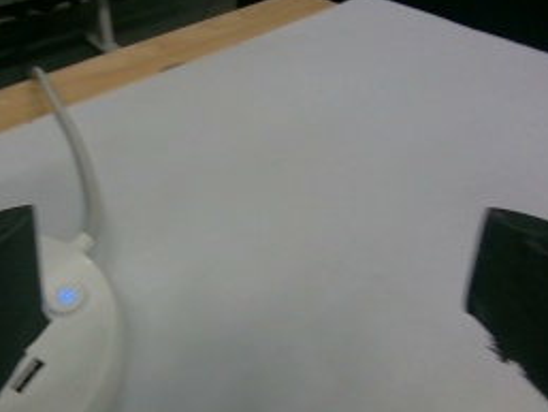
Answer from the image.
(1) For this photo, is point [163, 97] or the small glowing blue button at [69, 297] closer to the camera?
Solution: The small glowing blue button at [69, 297]
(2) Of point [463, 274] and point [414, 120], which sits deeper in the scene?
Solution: Point [414, 120]
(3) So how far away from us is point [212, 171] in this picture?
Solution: Approx. 11.5 in
